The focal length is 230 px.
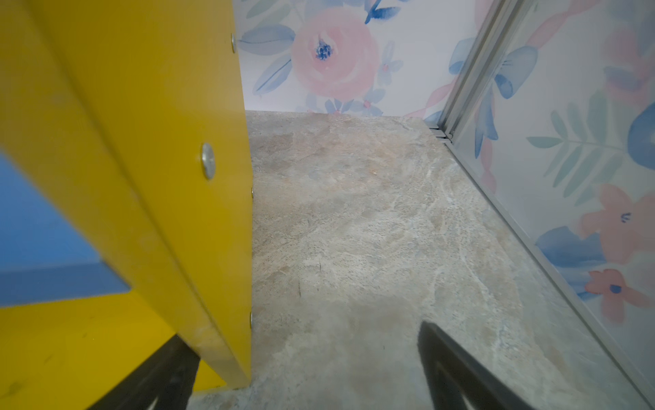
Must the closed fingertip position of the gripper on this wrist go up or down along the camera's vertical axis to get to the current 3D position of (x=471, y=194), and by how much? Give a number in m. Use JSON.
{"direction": "up", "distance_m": 0.063}

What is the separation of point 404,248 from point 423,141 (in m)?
0.214

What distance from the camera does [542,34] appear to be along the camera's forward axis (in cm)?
29.6

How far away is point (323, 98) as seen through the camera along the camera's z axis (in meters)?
0.416

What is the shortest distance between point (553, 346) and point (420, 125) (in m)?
0.322

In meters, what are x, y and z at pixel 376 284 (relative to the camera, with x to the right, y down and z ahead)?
(0.057, 0.064, 0.198)

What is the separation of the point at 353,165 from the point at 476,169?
0.814 feet

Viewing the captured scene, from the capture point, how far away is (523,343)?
0.582ft

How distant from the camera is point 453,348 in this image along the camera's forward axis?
78 mm

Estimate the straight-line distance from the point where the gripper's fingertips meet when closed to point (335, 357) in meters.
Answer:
0.085

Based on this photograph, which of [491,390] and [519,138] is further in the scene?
[519,138]

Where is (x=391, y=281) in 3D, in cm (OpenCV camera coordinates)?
(7.2, 6.3, 20.2)

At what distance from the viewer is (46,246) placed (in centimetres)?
4.3

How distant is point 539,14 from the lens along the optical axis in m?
0.299

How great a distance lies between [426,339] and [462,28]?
447mm

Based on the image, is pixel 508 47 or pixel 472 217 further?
pixel 508 47

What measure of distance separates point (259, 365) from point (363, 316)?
0.082 metres

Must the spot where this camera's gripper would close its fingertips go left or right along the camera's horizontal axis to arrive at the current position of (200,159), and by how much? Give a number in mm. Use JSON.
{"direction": "left", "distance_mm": 32}

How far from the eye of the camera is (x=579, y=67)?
0.852 feet

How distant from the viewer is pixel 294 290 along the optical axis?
0.188 m

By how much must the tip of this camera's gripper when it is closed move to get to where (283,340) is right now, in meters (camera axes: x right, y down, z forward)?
(-0.018, 0.039, 0.069)

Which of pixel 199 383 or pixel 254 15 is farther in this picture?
pixel 254 15

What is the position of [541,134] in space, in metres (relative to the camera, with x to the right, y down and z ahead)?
(0.300, -0.085, 0.296)

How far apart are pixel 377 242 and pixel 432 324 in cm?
14.0

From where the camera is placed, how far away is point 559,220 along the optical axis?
0.906 feet

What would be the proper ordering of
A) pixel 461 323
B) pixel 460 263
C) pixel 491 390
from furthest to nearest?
pixel 460 263
pixel 461 323
pixel 491 390

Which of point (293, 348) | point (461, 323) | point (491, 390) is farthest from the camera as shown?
point (461, 323)
